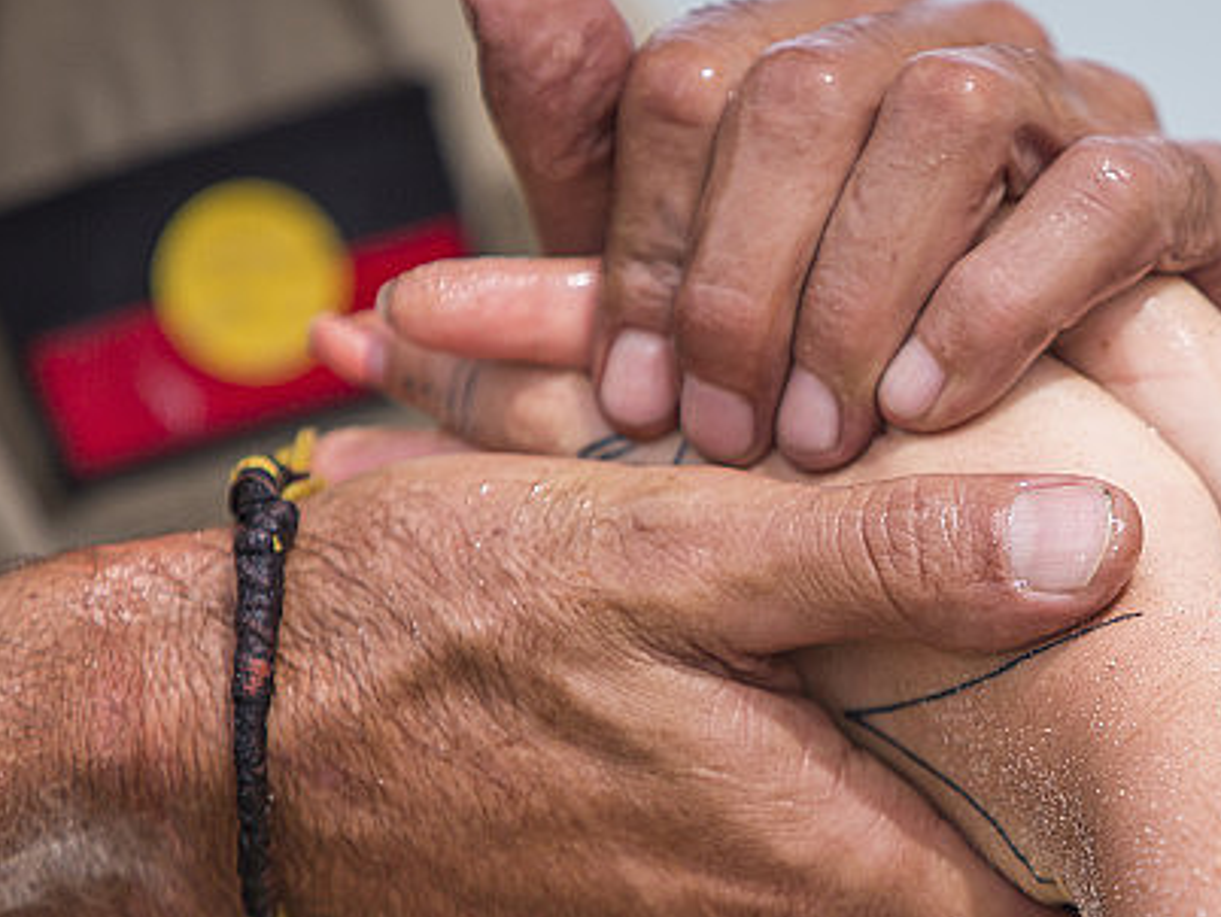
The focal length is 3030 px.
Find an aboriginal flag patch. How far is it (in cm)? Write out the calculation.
Pixel: (211, 277)
Edges: (22, 374), (441, 156)
Size in the image = √((441 − 22)² + (374 − 156)²) = 472 px
Real size ≈ 8.0 cm
Distance from the camera = focal length × real size ÷ size in the image = 3030 × 8.0 ÷ 472 = 51.4 cm
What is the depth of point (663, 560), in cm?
33.8
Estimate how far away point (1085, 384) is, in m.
0.35
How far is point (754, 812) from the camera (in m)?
0.34
